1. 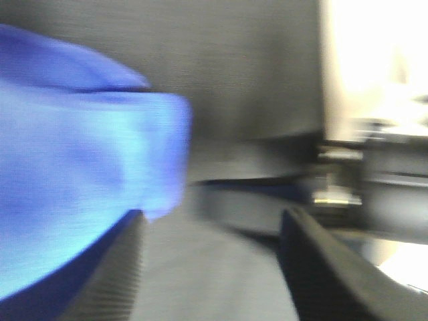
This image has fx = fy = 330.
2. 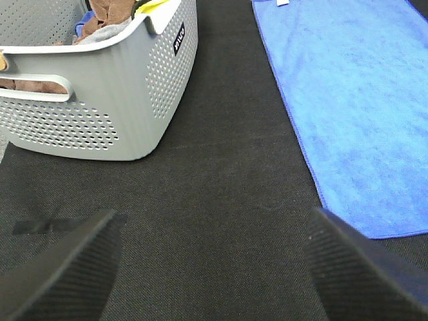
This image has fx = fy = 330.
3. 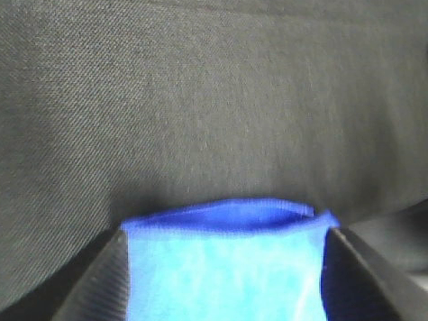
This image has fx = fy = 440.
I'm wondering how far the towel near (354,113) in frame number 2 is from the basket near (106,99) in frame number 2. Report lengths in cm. 35.6 centimetres
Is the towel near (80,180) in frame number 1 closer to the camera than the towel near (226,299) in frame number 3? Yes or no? yes
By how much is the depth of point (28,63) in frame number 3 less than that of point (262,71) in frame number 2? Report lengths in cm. 32.3 centimetres
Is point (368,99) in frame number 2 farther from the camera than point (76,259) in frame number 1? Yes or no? yes
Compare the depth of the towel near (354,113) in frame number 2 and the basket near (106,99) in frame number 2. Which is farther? the towel
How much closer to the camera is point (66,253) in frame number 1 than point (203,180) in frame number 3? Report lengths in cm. 12.2 centimetres
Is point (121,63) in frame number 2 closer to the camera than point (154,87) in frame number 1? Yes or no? no
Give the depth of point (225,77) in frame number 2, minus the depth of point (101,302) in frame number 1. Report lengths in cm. 49.5 centimetres
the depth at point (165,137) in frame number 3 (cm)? 29.7 centimetres
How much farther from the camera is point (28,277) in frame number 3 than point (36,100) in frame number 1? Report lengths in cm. 7.7 centimetres
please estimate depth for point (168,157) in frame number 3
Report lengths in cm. 29.6 centimetres
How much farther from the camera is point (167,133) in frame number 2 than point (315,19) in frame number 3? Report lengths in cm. 10.2 centimetres
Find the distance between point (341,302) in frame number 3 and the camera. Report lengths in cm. 10.6 centimetres
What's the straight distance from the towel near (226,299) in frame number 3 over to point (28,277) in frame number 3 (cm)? 12.2 centimetres
